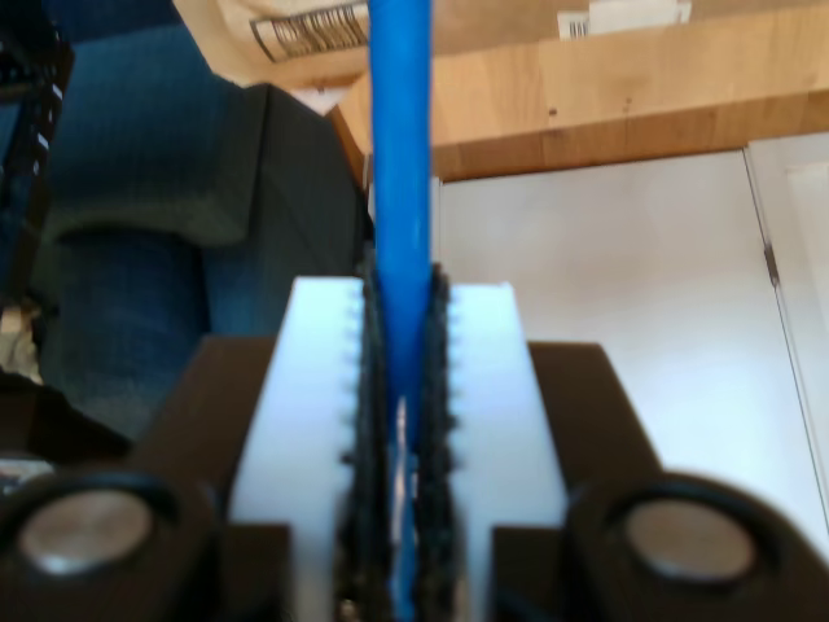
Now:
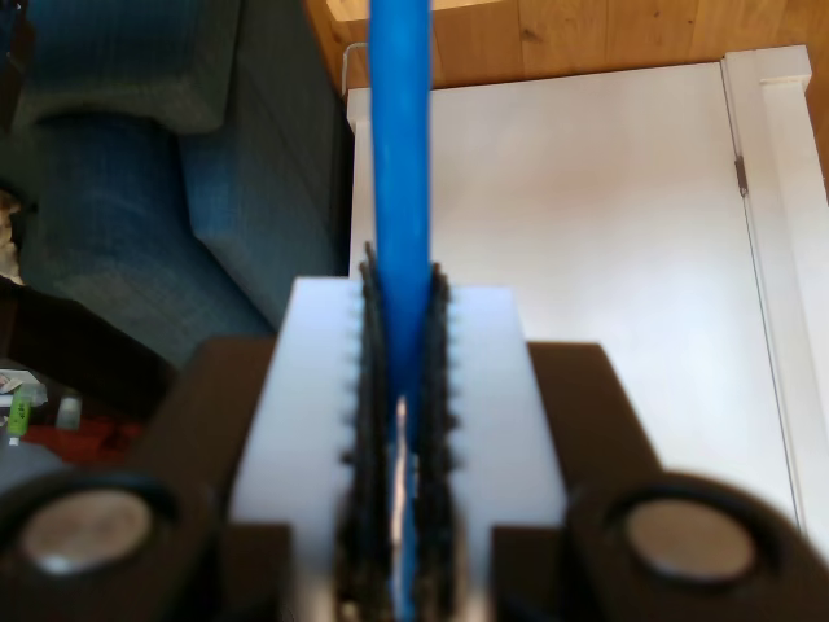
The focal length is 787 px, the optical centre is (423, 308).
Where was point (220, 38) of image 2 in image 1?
[244, 150]
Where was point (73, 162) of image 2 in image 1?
[93, 281]
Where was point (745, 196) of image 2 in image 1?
[776, 285]
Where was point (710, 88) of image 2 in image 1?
[734, 176]
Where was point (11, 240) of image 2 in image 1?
[31, 341]
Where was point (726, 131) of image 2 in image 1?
[752, 220]
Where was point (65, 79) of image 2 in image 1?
[87, 197]
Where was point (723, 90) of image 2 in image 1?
[747, 177]
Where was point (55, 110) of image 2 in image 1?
[76, 228]
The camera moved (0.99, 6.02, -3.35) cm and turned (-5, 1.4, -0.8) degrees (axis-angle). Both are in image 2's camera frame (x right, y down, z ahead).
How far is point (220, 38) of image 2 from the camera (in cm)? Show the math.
Match in image 1: (244, 150)
Lens distortion: small
With the camera's turn undone = (244, 150) rotated by (5, -1.4, 0.8) degrees = (222, 73)
Shift in y = 73 - 38 = 35 px
Pixels from centre = 73 - 308 = -235 px
Depth = (focal length · move down - pixels from centre · move ahead) / shift = (787 · 6.02 - (-235) · (-3.35)) / 35 = (4737.74 - 787.25) / 35 = 3950.49 / 35 = 112.9 cm
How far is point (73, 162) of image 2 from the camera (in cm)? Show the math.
Match in image 1: (93, 281)
Lens distortion: small
With the camera's turn undone = (93, 281) rotated by (5, -1.4, 0.8) degrees = (69, 206)
Shift in y = 206 - 162 = 44 px
Pixels from centre = 206 - 308 = -102 px
Depth = (focal length · move down - pixels from centre · move ahead) / shift = (787 · 6.02 - (-102) · (-3.35)) / 44 = (4737.74 - 341.7) / 44 = 4396.04 / 44 = 99.9 cm
